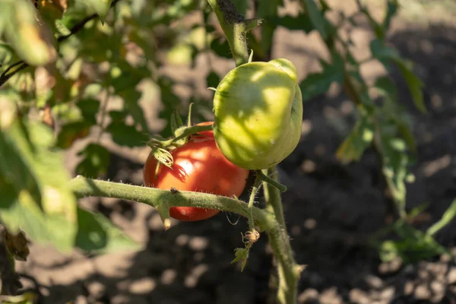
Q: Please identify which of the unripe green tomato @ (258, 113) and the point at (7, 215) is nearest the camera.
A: The point at (7, 215).
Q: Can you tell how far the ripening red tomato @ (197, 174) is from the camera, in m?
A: ~0.543 m.
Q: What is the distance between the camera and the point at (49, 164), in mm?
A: ~396 mm.
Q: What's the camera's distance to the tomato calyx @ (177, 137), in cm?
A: ~53.4 cm.
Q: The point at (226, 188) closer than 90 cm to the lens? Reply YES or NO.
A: YES.
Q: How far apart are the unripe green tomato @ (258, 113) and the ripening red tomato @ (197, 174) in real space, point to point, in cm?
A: ~9.2 cm.
